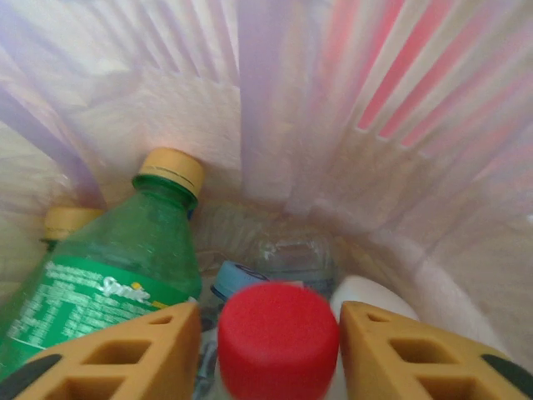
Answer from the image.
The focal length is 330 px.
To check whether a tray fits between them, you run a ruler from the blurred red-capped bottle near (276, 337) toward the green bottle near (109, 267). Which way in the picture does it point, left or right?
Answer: left
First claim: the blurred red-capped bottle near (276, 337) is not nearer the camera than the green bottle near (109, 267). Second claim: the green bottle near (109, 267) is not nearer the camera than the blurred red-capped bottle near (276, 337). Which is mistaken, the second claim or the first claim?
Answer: the first claim
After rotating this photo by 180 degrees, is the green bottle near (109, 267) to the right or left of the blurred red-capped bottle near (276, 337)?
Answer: right
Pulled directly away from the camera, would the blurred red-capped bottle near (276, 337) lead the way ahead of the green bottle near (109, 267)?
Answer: no
